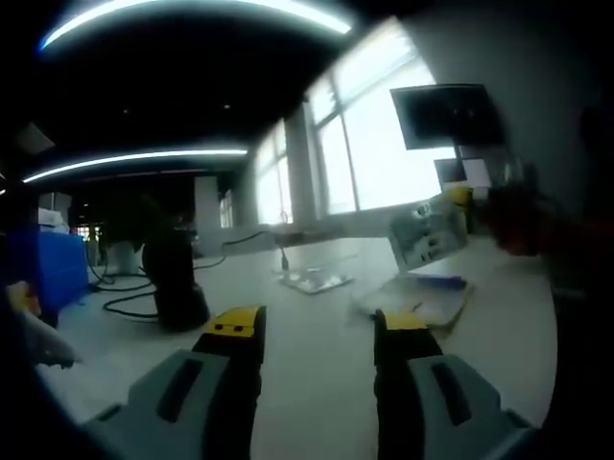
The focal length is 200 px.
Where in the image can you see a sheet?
[428, 233]

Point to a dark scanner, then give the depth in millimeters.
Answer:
(173, 278), 245 millimeters

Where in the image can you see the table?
[317, 335]

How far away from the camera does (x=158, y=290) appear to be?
24.3 cm
